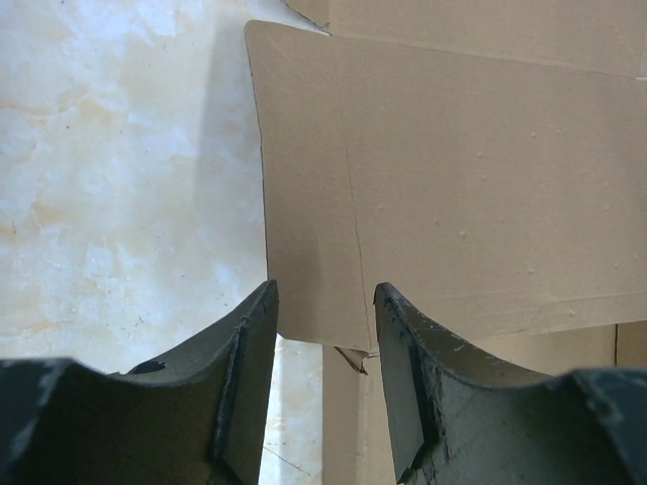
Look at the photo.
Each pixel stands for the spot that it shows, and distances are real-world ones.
**Question:** Give me the direct distance from the point at (x=447, y=456) to the point at (x=243, y=374). No need to be exact. Reply in plain English.
**Answer:** That's roughly 2 in.

**Question:** Give me the direct distance from the point at (x=403, y=182) to the point at (x=346, y=107). No need to be exact. Reply in plain English.
**Answer:** That's roughly 2 in.

**Question:** Give me the direct distance from the point at (x=234, y=168) to the point at (x=310, y=139). No need to be exact. Reply in plain English.
**Answer:** That's roughly 2 in.

**Question:** What distance separates the point at (x=234, y=168) from the camera? No need to be exact. Reply in plain English.
**Answer:** The point at (x=234, y=168) sits about 9 in away.

